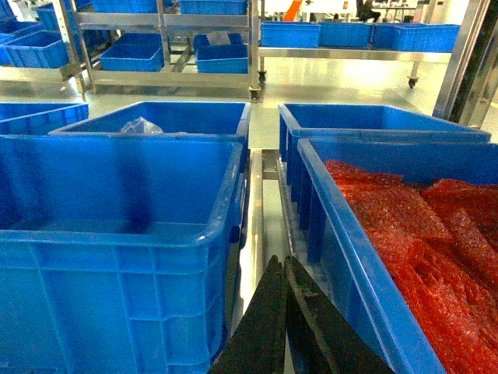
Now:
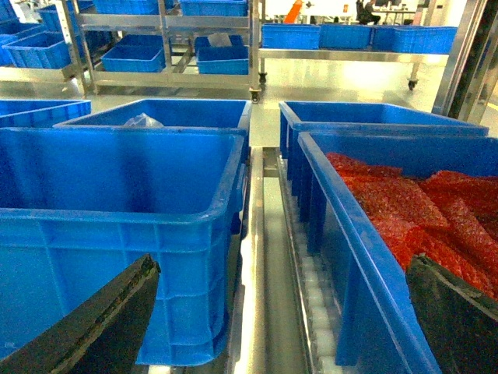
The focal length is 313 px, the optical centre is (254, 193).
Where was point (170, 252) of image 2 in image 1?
[166, 274]
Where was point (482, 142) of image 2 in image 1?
[484, 149]
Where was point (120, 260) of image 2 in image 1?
[115, 282]
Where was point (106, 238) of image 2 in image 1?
[100, 260]
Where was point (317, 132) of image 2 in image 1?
[317, 138]
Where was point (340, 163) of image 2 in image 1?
[340, 170]
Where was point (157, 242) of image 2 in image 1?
[152, 264]
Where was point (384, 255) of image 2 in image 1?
[385, 283]
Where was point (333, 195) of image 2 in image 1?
[333, 211]
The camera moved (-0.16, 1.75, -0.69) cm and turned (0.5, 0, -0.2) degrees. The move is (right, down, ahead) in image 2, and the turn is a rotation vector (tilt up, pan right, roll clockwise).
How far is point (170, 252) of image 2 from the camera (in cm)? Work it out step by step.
Same point in image 1: (166, 274)
Lens distortion: small
Without the rotation = (166, 274) rotated by (-0.5, 0, 0.2) degrees = (166, 277)
Parallax in y = 277 - 252 = 25 px
Pixels from centre = 277 - 193 = 84 px
Depth = (focal length × move down - pixels from centre × move ahead) / parallax = (313 × 1.75 - 84 × (-0.69)) / 25 = (547.75 - (-57.96)) / 25 = 605.71 / 25 = 24.2 cm
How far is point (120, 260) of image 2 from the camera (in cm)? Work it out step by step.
Same point in image 1: (115, 282)
Lens distortion: small
Without the rotation = (115, 282) rotated by (-0.5, 0, 0.2) degrees = (114, 284)
Parallax in y = 284 - 260 = 24 px
Pixels from centre = 284 - 193 = 91 px
Depth = (focal length × move down - pixels from centre × move ahead) / parallax = (313 × 1.75 - 91 × (-0.69)) / 24 = (547.75 - (-62.79)) / 24 = 610.54 / 24 = 25.4 cm
